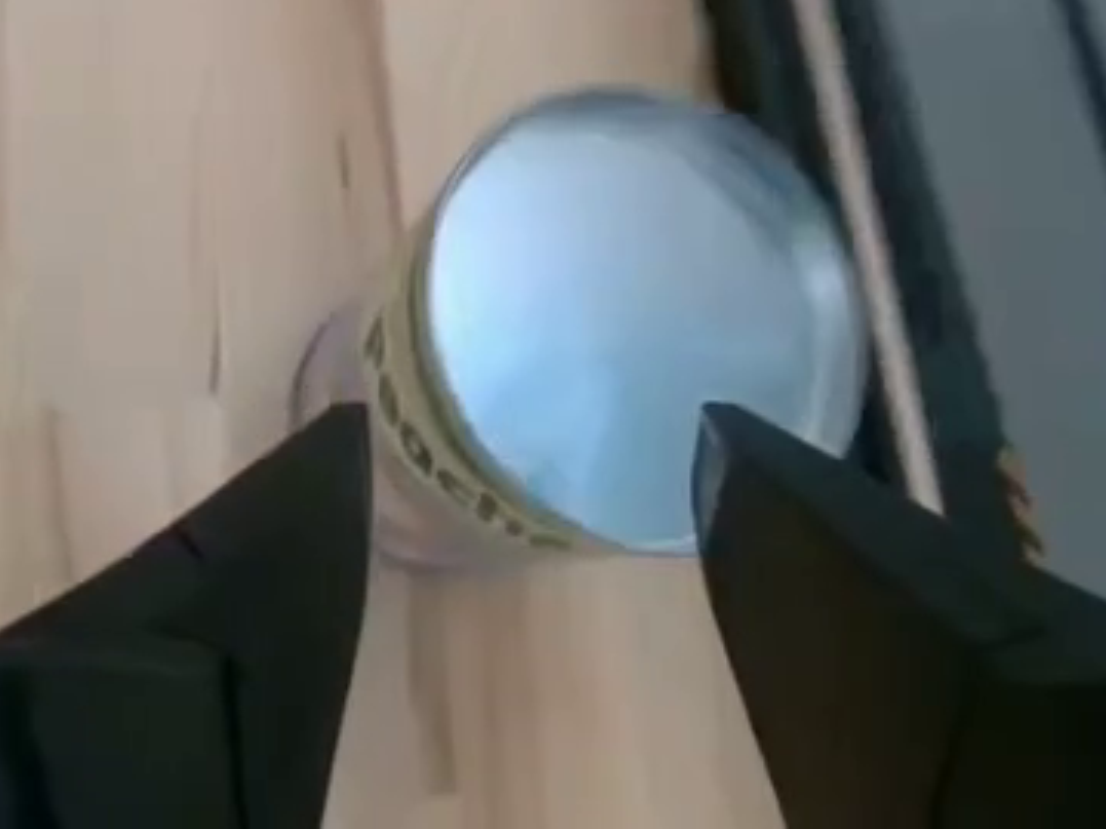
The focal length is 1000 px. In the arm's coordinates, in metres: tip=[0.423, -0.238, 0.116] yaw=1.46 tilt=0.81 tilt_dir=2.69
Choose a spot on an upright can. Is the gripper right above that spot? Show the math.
Upright can: pixel (630, 362)
Where the gripper would land: (477, 480)
Offset right in the picture ≈ 0.020 m
Offset up in the picture ≈ 0.016 m
Picture right, in the arm's axes = (cos(yaw), sin(yaw)) = (cos(1.46), sin(1.46)) = (0.111, 0.994)
Picture up, in the arm's axes = (-sin(yaw), cos(yaw)) = (-0.994, 0.111)
Move = offset right × picture right + offset up × picture up = 0.020 × (0.111, 0.994) + 0.016 × (-0.994, 0.111) = (-0.014, 0.022) m
Goal = tip + move = (0.423, -0.238) + (-0.014, 0.022) = (0.409, -0.216) m
Distance to move = √((-0.014)² + 0.022²) = 0.026 m
Lined up (within 0.02 m)? 0.026 ≥ 0.02, so no
